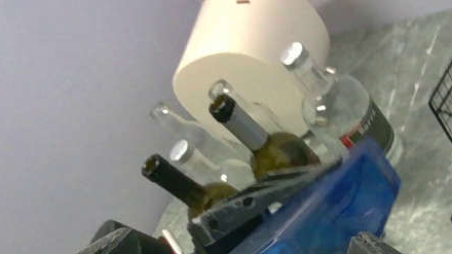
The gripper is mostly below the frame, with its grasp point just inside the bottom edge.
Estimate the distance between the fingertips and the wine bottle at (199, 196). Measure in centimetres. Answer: Something like 37.9 cm.
